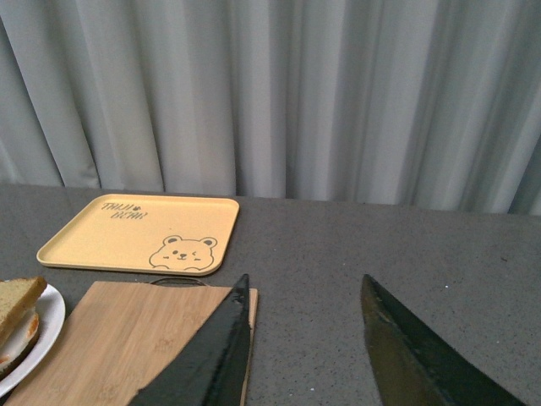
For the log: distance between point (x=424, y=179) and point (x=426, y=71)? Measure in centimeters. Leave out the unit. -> 23.0
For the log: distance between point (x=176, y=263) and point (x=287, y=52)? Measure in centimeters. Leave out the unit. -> 42.3
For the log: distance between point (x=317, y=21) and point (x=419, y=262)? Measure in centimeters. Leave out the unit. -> 44.5
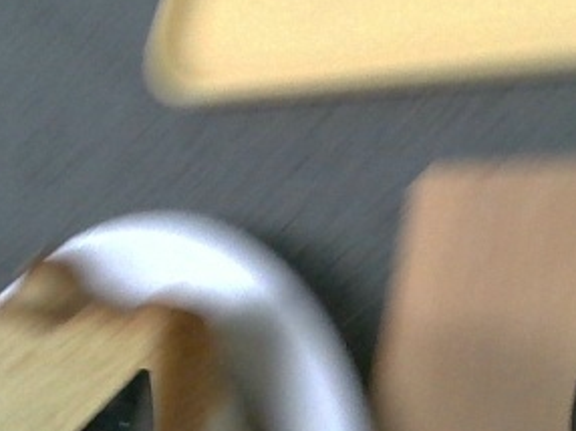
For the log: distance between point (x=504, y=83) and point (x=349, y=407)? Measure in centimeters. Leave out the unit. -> 9.5
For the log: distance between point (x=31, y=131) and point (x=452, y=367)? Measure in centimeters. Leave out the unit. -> 25.7
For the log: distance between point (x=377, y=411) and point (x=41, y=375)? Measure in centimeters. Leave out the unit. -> 8.7
